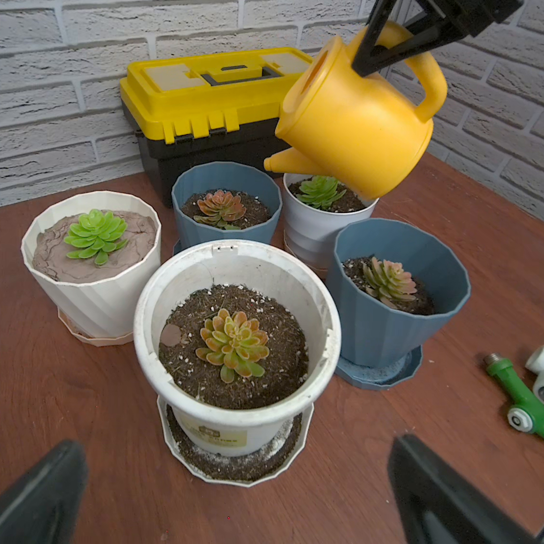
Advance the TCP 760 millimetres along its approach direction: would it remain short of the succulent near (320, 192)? no
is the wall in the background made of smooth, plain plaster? no, it has a brick pattern
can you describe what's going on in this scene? a yellow watering can is held by a black gripper above a group of potted succulents on a reddish-brown wooden surface. the pots are white and blue-grey, and a black and yellow toolbox sits behind them against a pale brick-patterned wall. part of a green and white object is visible off to the right.
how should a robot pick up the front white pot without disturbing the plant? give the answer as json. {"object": "front white pot", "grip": "hold the rim or outer sides firmly", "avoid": "touching the leaves", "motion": "lift slowly and keep it upright so soil doesn't spill", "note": "the saucer underneath may not be attached"}
